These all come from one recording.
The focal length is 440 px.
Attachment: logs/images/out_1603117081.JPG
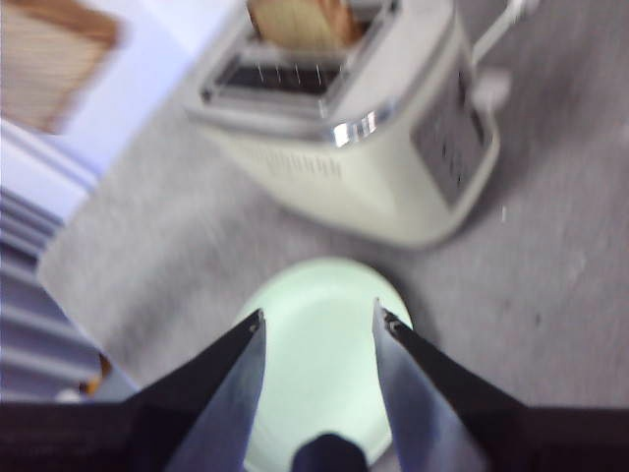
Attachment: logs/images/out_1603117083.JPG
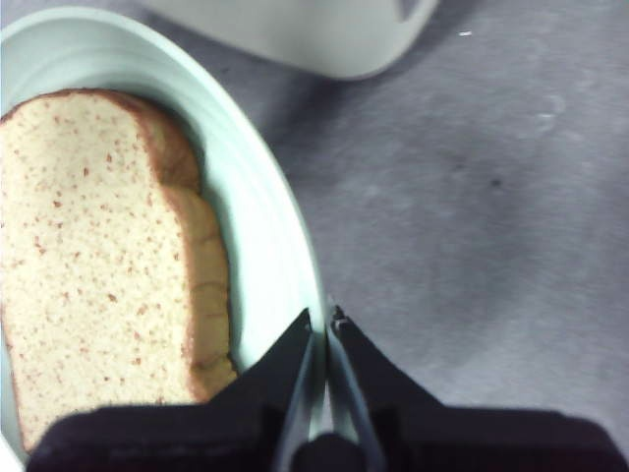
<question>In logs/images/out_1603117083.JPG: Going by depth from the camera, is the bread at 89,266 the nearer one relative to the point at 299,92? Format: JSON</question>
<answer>{"result": true}</answer>
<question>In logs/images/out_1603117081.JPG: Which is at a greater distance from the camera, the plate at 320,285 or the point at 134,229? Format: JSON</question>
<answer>{"result": "point at 134,229"}</answer>
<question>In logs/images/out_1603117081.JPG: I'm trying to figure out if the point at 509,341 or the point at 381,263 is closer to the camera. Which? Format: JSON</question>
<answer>{"result": "point at 509,341"}</answer>
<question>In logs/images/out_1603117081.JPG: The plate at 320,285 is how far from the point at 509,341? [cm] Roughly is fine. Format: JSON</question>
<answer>{"result_cm": 19}</answer>
